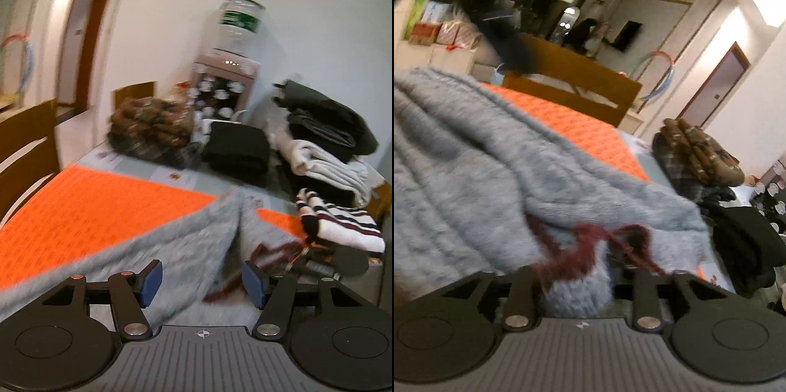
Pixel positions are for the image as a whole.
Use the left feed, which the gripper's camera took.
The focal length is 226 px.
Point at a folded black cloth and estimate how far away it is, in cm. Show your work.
Position in the image: (236, 151)
Edges: (206, 143), (269, 160)
Size in the image = √((269 − 206)² + (160 − 143)²) = 65 px
Actual size ≈ 16.9 cm
Distance from the camera = focal length × actual size / size in the image = 226 × 16.9 / 65 = 58.8 cm
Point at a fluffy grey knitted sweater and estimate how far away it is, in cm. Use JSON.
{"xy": [133, 256], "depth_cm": 26.7}
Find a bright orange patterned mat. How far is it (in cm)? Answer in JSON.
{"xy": [79, 208], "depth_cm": 36.3}
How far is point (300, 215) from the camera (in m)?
0.495
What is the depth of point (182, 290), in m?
0.246
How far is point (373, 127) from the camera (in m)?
1.039
